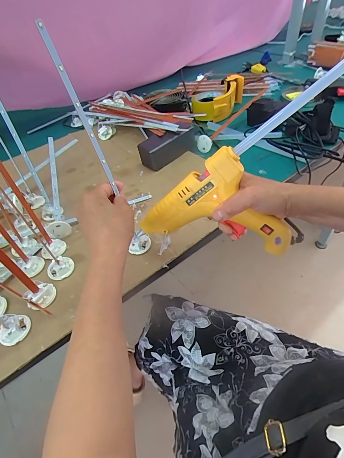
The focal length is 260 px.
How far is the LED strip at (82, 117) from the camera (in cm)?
28.6
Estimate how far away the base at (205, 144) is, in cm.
61.4
